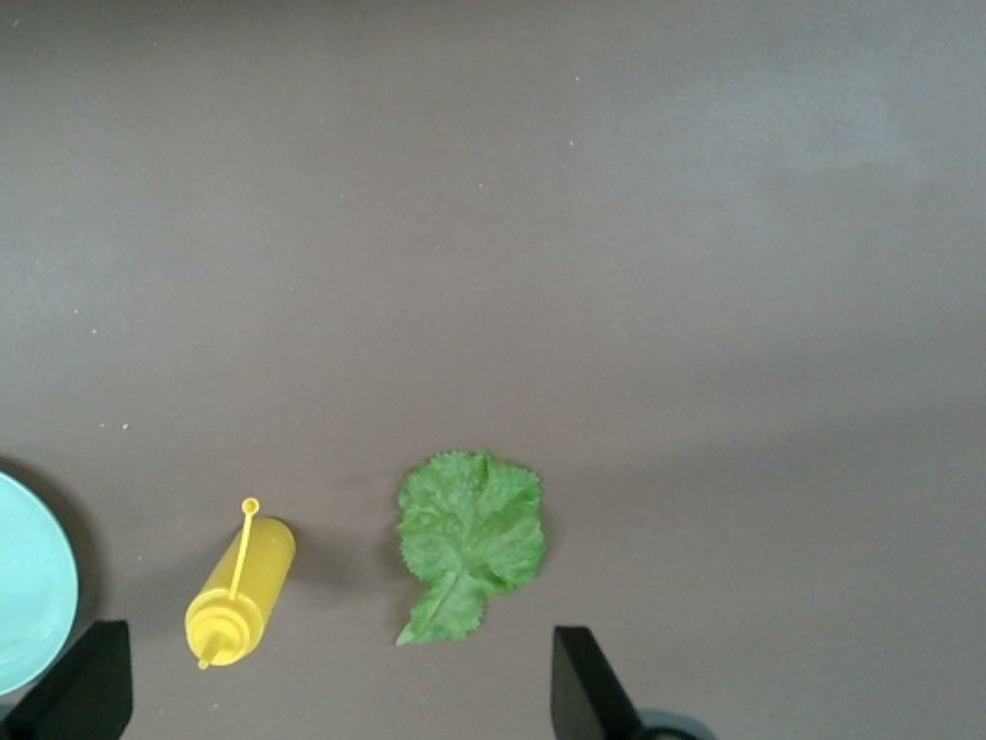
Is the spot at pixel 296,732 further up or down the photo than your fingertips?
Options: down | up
down
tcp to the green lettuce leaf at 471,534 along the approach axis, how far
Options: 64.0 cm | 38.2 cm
38.2 cm
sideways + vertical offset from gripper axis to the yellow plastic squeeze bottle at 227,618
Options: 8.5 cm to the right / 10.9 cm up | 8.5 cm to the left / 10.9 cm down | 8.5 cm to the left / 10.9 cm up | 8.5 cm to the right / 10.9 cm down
8.5 cm to the left / 10.9 cm down
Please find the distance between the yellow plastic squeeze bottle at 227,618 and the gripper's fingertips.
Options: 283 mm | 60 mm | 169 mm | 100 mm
283 mm
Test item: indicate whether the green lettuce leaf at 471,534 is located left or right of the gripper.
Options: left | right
right
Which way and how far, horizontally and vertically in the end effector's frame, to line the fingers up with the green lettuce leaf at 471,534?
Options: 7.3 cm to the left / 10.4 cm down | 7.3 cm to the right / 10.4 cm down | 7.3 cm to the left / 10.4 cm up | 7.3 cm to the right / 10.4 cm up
7.3 cm to the right / 10.4 cm down
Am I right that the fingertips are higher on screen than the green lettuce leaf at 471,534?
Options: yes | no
no
